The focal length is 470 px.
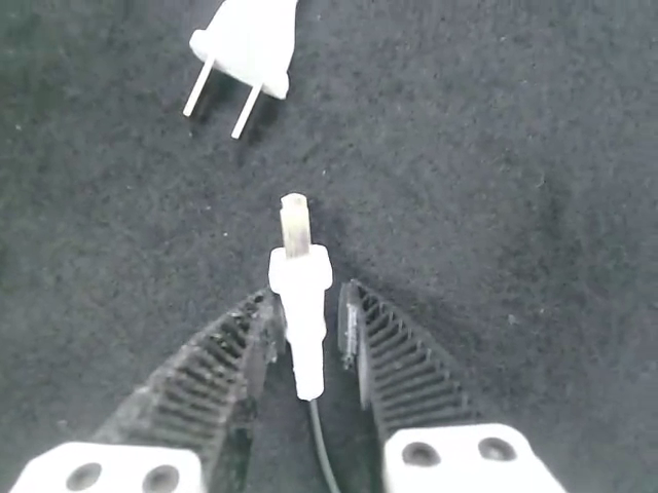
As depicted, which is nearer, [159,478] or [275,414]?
[159,478]

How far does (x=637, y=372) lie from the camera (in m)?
0.14

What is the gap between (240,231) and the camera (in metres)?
0.12

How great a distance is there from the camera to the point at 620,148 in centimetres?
13.1

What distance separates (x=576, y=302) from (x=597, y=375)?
0.02m

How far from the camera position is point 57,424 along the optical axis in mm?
124

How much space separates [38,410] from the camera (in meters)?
0.12

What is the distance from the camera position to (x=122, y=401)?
125 millimetres

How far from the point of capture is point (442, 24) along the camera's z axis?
0.12m

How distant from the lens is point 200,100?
0.12 m

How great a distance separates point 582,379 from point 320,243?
0.09m

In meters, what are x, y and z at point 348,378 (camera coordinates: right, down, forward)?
(0.007, 0.039, 0.130)

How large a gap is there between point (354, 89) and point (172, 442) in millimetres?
91

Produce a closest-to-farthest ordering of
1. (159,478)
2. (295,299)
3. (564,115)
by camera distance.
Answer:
(159,478), (295,299), (564,115)

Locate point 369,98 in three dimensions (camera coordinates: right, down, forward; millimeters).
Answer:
(12, -37, 122)

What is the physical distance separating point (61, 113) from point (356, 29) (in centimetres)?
7.6

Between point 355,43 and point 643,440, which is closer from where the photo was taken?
point 355,43

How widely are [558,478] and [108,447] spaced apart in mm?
130

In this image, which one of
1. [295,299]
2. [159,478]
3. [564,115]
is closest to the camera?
[159,478]

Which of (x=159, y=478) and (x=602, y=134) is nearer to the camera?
(x=159, y=478)

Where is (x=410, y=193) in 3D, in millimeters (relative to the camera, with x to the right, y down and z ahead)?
(24, -12, 126)

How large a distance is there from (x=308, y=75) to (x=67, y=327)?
0.09m

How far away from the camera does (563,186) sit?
13.0 cm
